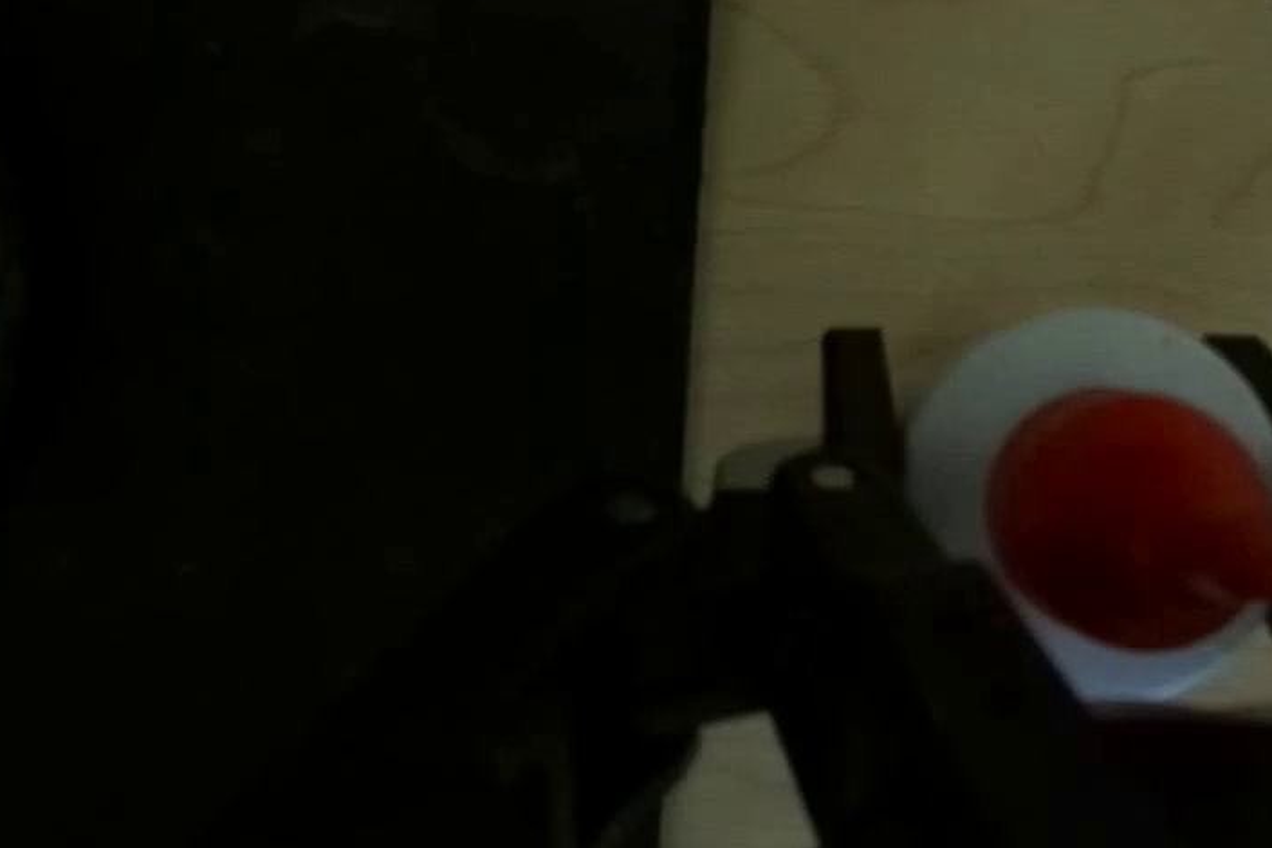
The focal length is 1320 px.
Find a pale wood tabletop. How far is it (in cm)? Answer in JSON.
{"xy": [998, 58], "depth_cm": 24.2}
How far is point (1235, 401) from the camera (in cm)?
13.8
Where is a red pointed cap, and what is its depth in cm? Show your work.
Location: (1108, 511)
Edges: (1079, 393), (1191, 643)
Size in pixels = sqrt((1191 - 1079)^2 + (643 - 393)^2) = 274 px
True size ≈ 2.5 cm
Depth = focal length * true size / size in pixels = 1320 * 2.5 / 274 = 12.0 cm
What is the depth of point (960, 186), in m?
0.239
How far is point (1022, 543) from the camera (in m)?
0.127
